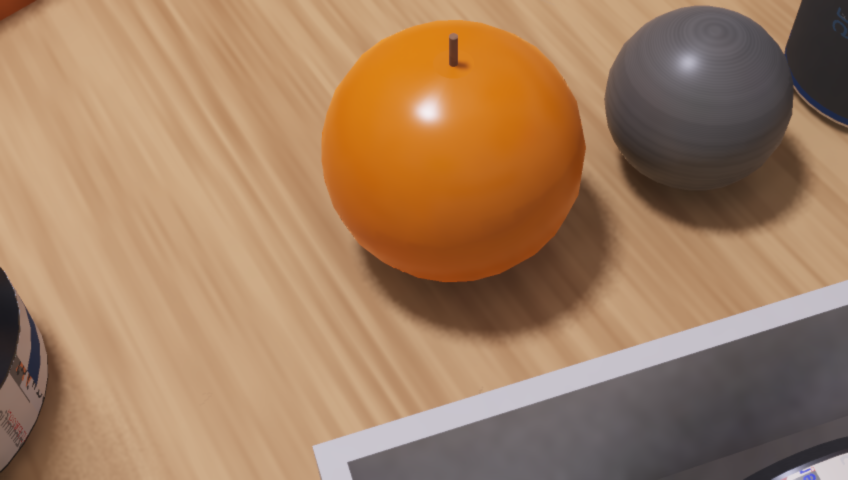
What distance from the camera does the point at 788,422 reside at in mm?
292

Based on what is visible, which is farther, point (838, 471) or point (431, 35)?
point (431, 35)

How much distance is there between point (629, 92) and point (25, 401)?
201mm

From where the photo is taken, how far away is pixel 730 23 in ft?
1.055

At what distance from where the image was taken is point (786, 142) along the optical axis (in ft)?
1.216

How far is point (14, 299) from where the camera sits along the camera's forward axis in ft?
0.982

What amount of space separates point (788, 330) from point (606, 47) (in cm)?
18.4

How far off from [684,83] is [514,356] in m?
0.097

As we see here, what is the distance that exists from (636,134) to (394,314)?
0.094 metres

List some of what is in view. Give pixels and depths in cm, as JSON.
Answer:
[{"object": "ball", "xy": [699, 98], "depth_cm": 31.4}]

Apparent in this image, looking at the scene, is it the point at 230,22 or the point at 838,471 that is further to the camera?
the point at 230,22

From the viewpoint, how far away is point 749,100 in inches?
12.39

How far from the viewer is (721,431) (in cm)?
28.0

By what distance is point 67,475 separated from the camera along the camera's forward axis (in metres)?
0.301

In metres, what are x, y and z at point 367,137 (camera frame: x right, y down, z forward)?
(-0.016, -0.028, 0.291)

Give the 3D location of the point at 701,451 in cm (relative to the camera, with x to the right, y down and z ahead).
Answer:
(7.6, 5.8, 28.8)

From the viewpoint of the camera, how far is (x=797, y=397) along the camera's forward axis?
279 mm
